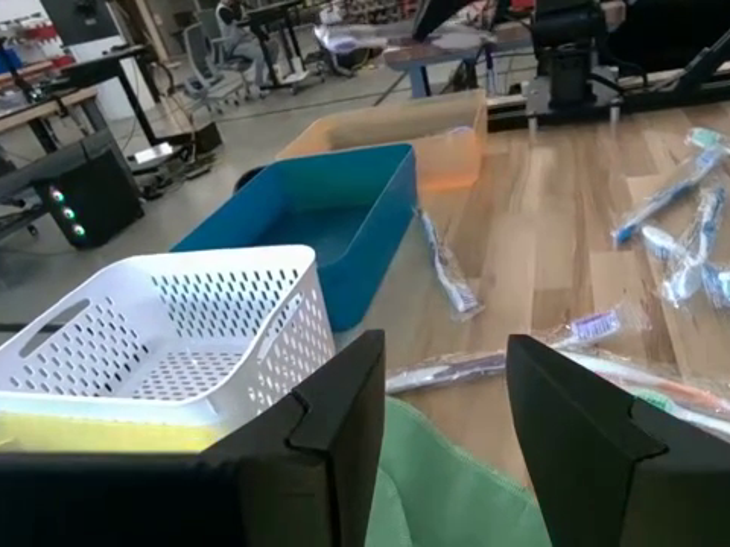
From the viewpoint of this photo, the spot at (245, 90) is 569.3 centimeters away.
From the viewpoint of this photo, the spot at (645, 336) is 30.8 centimeters away.
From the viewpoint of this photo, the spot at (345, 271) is 37.7 centimeters away.
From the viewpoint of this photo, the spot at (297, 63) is 590.3 centimeters away.
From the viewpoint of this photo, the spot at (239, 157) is 419.3 centimeters away.
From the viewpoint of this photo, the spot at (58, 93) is 346.6 centimeters away.
